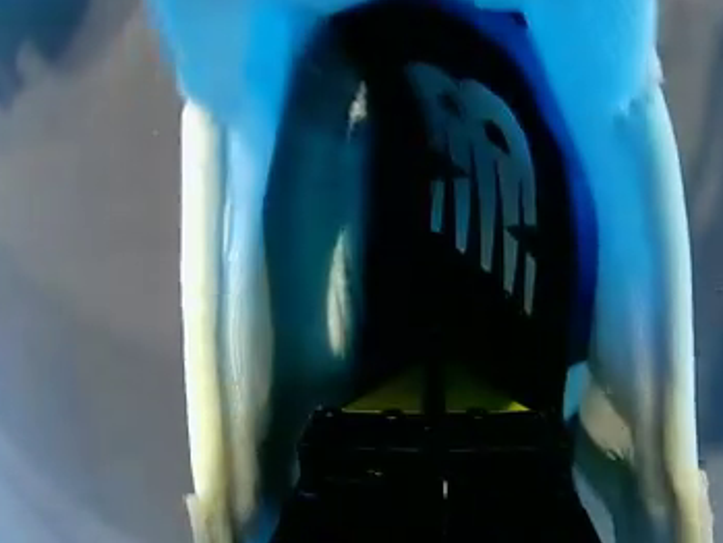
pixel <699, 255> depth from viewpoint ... 12.0 cm
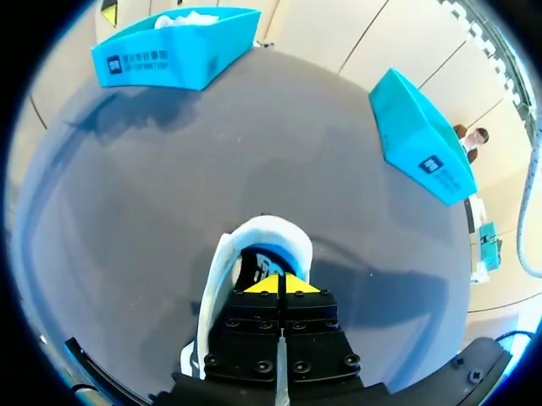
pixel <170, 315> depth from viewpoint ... 14.6 cm
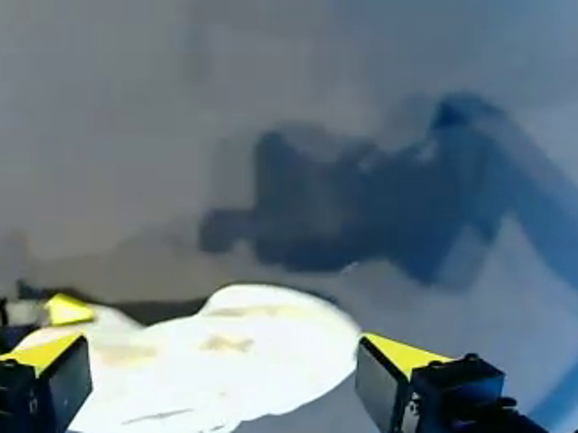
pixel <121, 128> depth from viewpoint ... 28.4 cm
